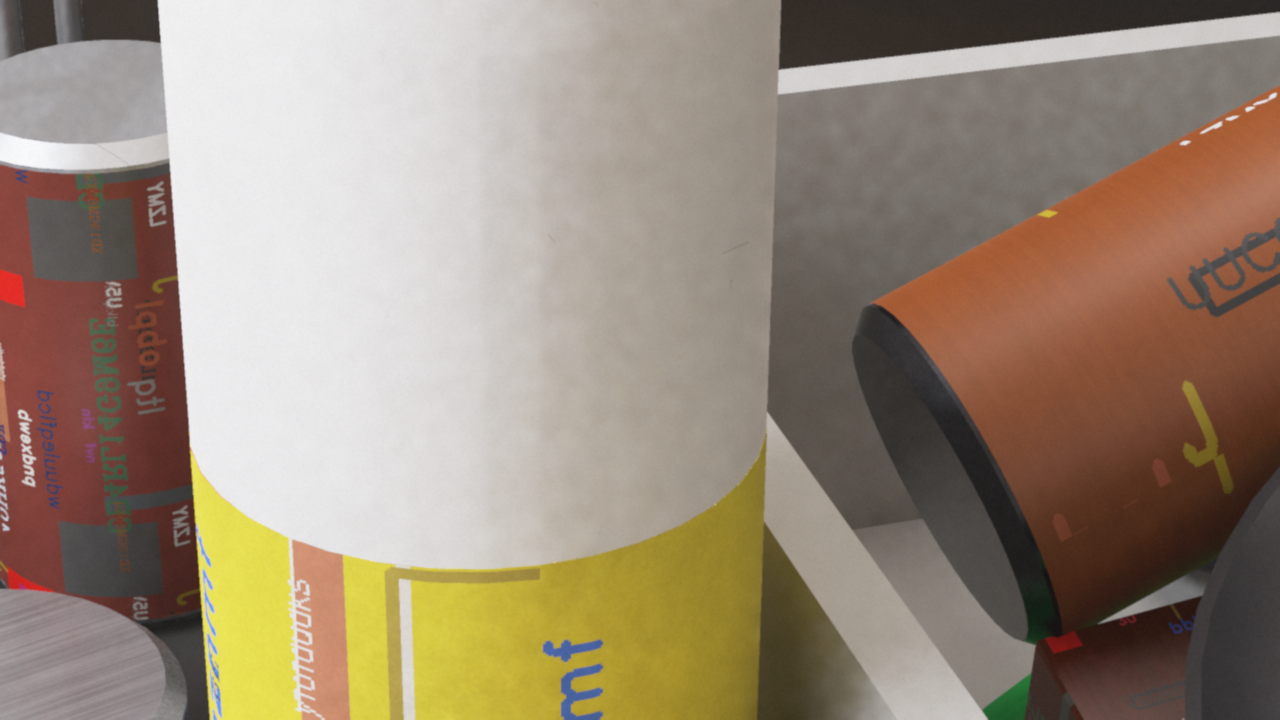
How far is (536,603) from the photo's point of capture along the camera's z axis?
41.4 cm

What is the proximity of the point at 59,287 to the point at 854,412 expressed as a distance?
0.189m

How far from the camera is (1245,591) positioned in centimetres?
51.2

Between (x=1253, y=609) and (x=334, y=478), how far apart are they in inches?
7.22

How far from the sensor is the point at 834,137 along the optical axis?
2.158 ft

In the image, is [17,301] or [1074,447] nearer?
[1074,447]

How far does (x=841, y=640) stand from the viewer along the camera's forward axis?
460 mm

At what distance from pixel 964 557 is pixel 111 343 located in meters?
0.194

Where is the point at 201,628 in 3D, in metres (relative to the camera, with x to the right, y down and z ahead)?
(-0.101, 0.062, 0.675)

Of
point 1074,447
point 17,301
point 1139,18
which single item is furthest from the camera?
point 1139,18

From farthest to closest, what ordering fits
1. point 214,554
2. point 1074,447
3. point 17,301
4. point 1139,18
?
point 1139,18
point 17,301
point 1074,447
point 214,554

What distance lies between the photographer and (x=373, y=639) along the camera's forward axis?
418mm

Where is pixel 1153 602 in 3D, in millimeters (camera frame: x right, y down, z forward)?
(120, 56, 683)

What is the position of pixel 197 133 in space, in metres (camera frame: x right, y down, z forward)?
(-0.060, -0.031, 0.400)

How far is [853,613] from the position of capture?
465 millimetres

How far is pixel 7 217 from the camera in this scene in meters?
0.625

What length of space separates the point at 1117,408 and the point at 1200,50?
0.177 metres

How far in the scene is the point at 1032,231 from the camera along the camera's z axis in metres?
0.550

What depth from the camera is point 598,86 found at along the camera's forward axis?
38.0 centimetres

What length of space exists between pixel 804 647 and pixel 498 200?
124mm

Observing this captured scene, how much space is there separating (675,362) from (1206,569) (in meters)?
0.291

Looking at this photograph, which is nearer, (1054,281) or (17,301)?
(1054,281)
